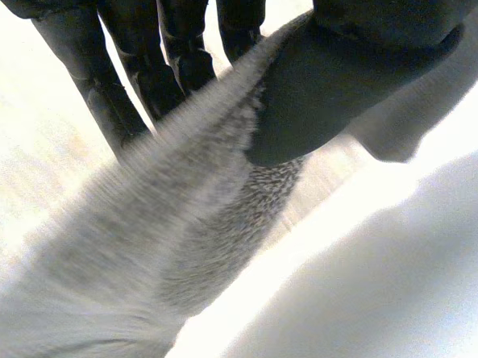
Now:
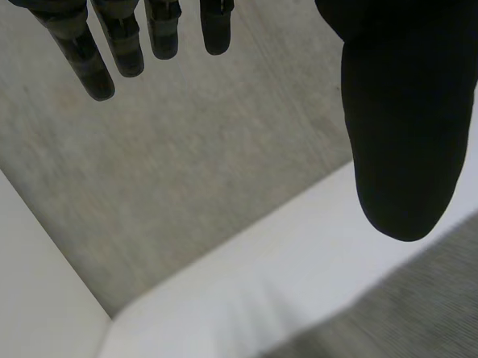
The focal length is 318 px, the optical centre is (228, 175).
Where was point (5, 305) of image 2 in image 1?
out of view
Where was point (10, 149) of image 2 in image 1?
out of view
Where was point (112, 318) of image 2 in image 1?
out of view
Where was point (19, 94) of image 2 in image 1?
out of view
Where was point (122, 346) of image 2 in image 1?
out of view
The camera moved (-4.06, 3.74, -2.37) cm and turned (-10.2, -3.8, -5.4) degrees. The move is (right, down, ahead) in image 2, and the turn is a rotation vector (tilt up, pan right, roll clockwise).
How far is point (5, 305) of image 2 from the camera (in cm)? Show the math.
Match in image 1: out of view, so can't triangulate
Depth ≈ 42.6 cm
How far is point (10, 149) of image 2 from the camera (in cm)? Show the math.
Match in image 1: out of view, so can't triangulate
Depth ≈ 60.7 cm
